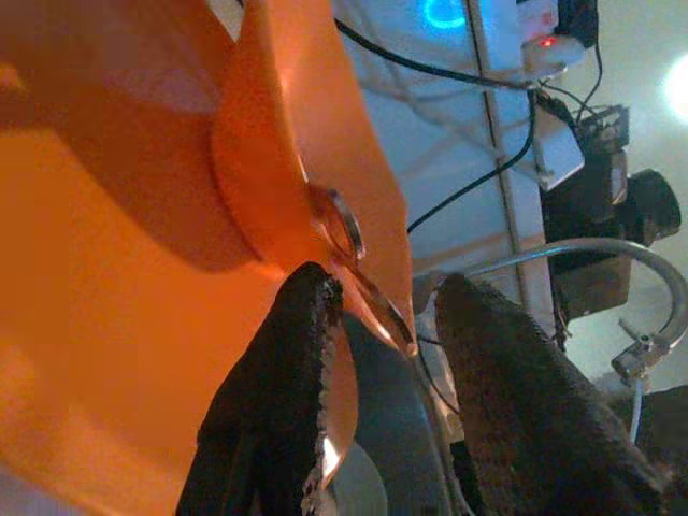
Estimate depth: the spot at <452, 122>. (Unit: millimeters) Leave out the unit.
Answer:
488
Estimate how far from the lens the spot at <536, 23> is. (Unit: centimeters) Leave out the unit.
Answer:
47.6
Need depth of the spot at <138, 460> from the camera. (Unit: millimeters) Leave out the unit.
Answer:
99
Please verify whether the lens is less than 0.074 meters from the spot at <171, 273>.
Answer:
No
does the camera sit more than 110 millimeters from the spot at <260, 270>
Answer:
Yes
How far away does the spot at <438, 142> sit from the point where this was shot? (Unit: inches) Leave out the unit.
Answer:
19.8
